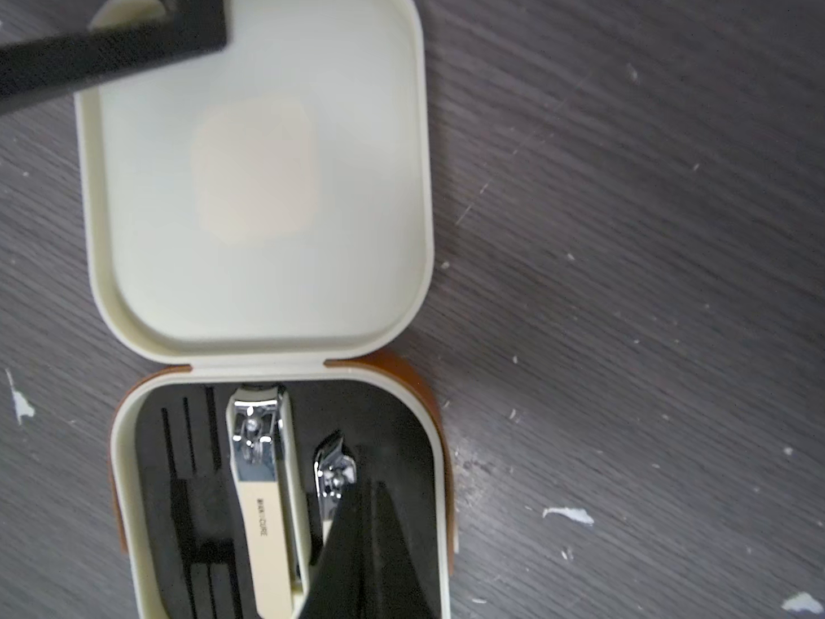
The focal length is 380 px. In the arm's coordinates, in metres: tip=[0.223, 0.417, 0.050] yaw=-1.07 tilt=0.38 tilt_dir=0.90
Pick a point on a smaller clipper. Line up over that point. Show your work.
Smaller clipper: at (333, 470)
Spot straight below the gripper: (393, 438)
Gap right in the picture: about -0.020 m
Gap up in the picture: about -0.011 m
Picture right, in the arm's axes = (cos(yaw), sin(yaw)) = (cos(-1.07), sin(-1.07)) = (0.480, -0.877)
Picture up, in the arm's axes = (-sin(yaw), cos(yaw)) = (0.877, 0.480)
Move = gap right * picture right + gap up * picture up = -0.020 * (0.480, -0.877) + (-0.011) * (0.877, 0.480) = (-0.019, 0.012) m
New position = tip + move = (0.223, 0.417) + (-0.019, 0.012) = (0.204, 0.429) m
Distance to move = sqrt((-0.019)^2 + 0.012^2) = 0.022 m
Lined up already (within 0.02 m)? 0.022 >= 0.02, so no
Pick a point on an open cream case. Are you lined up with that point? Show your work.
Open cream case: at (352, 117)
Spot straight below the gripper: (393, 438)
Gap right in the picture: about -0.013 m
Gap up in the picture: about 0.093 m
Picture right, in the arm's axes = (cos(yaw), sin(yaw)) = (cos(-1.07), sin(-1.07)) = (0.480, -0.877)
Picture up, in the arm's axes = (-sin(yaw), cos(yaw)) = (0.877, 0.480)
Move = gap right * picture right + gap up * picture up = -0.013 * (0.480, -0.877) + 0.093 * (0.877, 0.480) = (0.075, 0.056) m
New position = tip + move = (0.223, 0.417) + (0.075, 0.056) = (0.298, 0.473) m
Distance to move = sqrt(0.075^2 + 0.056^2) = 0.094 m
Lined up (within 0.02 m)? 0.094 >= 0.02, so no
